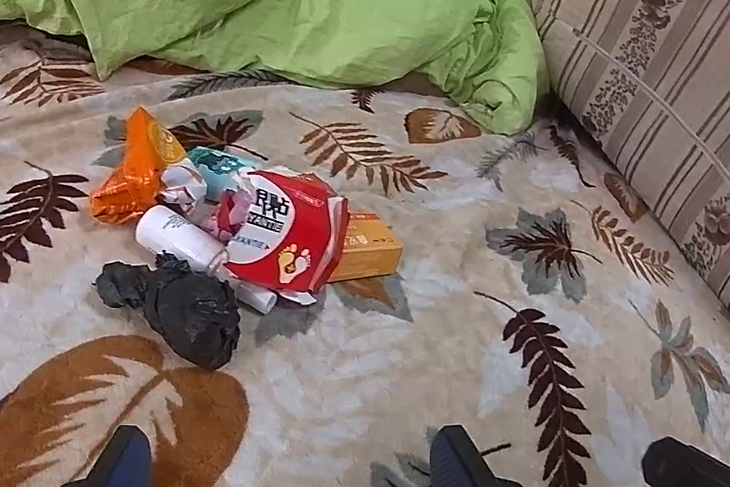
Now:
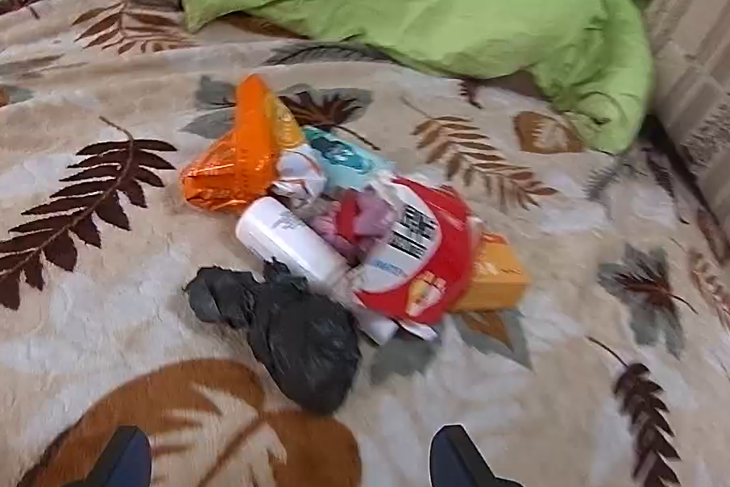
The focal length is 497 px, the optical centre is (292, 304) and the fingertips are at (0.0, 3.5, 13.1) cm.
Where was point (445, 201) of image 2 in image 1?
[304, 185]
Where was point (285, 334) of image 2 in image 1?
[168, 302]
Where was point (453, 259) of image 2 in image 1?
[313, 231]
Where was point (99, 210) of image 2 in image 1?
[27, 234]
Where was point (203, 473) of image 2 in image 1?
[113, 419]
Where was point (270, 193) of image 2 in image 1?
[159, 201]
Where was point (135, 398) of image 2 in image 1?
[59, 369]
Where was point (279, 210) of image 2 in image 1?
[168, 214]
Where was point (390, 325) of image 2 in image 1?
[269, 295]
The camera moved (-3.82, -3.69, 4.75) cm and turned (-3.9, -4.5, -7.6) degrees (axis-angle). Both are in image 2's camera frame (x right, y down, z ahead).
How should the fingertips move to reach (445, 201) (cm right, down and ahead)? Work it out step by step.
Match in image 1: (304, 185)
Lens distortion: too large to triangulate
Depth ≈ 23.8 cm
Right of the camera ≈ 7.7 cm
Down from the camera ≈ -5.1 cm
Offset = (right, down, depth) − fingertips = (7.7, -5.1, 23.8) − (0.0, 3.5, 13.1) = (7.7, -8.6, 10.7) cm
Between the fingers? no
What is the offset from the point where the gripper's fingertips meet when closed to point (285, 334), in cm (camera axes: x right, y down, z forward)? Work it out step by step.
Match in image 1: (168, 302)
Lens distortion: small
With the camera's turn undone = (168, 302) rotated by (3.9, 4.5, 7.6) degrees = (212, 255)
Parallax in y = 255 − 334 = -79 px
Pixels from centre = 255 − 304 = -49 px
Depth = (focal length × move down − pixels from centre × move ahead) / parallax = (497 × (-3.69) − (-49) × 4.75) / (-79) = (-1833.93 − (-232.75)) / (-79) = -1601.18 / (-79) = 20.3 cm
Right of the camera = (x − centre x) × depth / focal length = (285 − 292) × 20.3 / 497 = -0.3 cm
Down from the camera = (y − centre y) × depth / focal length = (334 − 304) × 20.3 / 497 = 1.2 cm
Offset = (right, down, depth) − fingertips = (-0.3, 1.2, 20.3) − (0.0, 3.5, 13.1) = (-0.3, -2.3, 7.2) cm
Between the fingers? no
